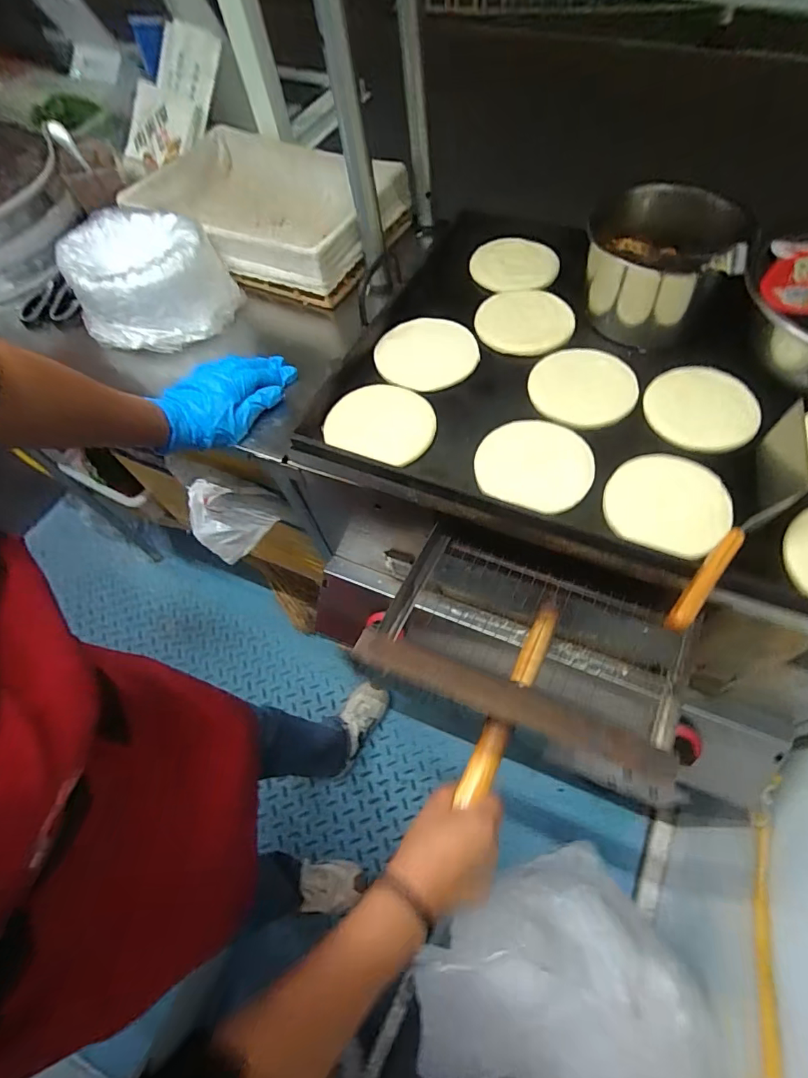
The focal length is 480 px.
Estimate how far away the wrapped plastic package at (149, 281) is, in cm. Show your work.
Endpoints: (64, 281), (235, 281)
Real size ≈ 23.6 cm
Size in the image = 235 − 64 = 171 px
Depth = focal length × real size / size in the image = 480 × 23.6 / 171 = 66.2 cm
